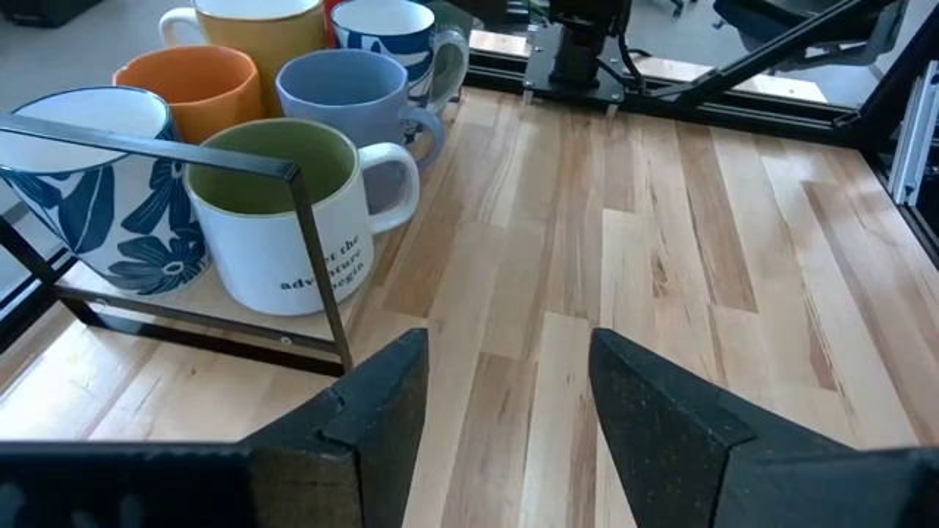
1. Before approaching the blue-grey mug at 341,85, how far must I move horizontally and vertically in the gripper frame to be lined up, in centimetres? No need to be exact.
Move 11 centimetres to the left and 6 centimetres up.
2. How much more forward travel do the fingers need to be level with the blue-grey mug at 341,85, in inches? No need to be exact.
I'd say 11 inches.
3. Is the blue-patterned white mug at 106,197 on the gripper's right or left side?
My answer: left.
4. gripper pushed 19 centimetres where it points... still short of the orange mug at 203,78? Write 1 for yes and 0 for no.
1
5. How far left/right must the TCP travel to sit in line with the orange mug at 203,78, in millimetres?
It's 208 millimetres to the left.
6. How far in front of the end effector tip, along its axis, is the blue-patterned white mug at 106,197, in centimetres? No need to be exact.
Around 14 centimetres to go.
